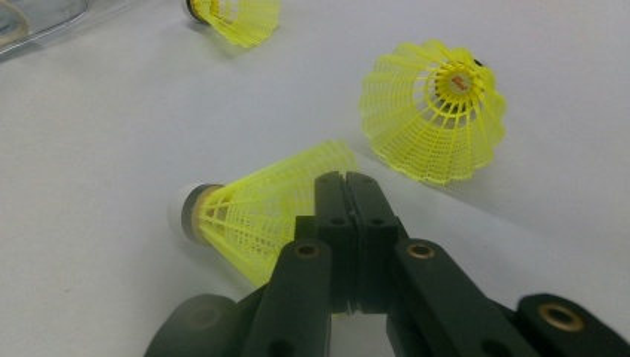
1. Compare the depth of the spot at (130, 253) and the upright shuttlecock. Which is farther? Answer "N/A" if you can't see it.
The upright shuttlecock.
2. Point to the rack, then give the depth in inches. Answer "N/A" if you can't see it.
N/A
